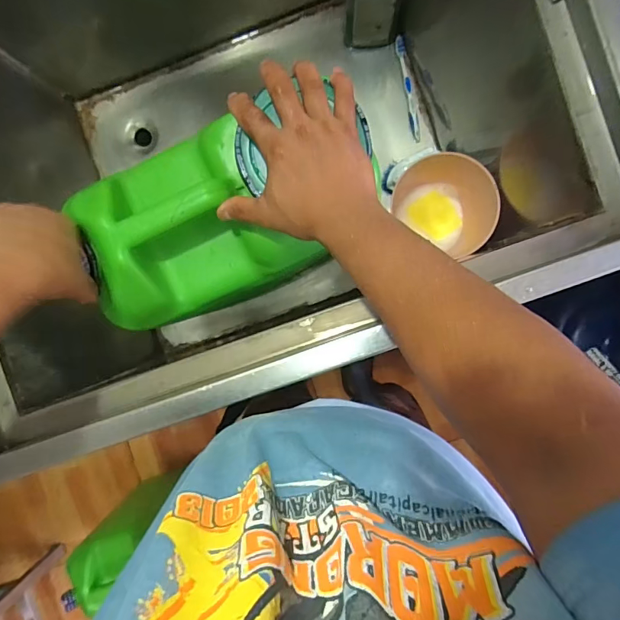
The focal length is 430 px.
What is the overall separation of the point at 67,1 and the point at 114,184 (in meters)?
0.56

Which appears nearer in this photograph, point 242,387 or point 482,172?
point 242,387

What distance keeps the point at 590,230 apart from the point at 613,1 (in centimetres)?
19.3

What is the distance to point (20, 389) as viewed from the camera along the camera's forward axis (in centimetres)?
45.1

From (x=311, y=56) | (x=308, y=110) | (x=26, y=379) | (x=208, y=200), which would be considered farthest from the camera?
(x=311, y=56)

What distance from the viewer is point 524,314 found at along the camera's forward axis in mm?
262

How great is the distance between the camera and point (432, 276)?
28.4 cm

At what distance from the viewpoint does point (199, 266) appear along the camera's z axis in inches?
17.78

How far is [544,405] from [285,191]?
0.24 meters

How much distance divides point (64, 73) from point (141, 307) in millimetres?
641

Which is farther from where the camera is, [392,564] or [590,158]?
[590,158]

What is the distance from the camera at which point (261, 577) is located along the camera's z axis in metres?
0.20

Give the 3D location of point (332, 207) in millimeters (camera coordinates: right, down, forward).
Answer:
(18, -81, 339)

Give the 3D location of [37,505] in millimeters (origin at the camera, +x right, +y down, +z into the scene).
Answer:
(-832, 594, 1304)

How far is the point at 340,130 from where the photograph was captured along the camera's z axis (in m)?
0.35

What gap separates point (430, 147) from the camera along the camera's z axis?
75.1 centimetres

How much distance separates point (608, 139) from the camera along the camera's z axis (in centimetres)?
39.1

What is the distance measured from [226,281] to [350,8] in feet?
1.68

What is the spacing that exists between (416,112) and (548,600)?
76.5 cm

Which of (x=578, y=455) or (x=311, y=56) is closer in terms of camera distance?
(x=578, y=455)

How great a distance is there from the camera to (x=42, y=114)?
73.0cm

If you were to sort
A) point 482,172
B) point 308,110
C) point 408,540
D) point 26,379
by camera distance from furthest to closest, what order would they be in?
point 482,172 > point 26,379 > point 308,110 > point 408,540

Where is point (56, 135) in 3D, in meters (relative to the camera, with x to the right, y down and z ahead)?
(-0.456, -0.313, 0.768)
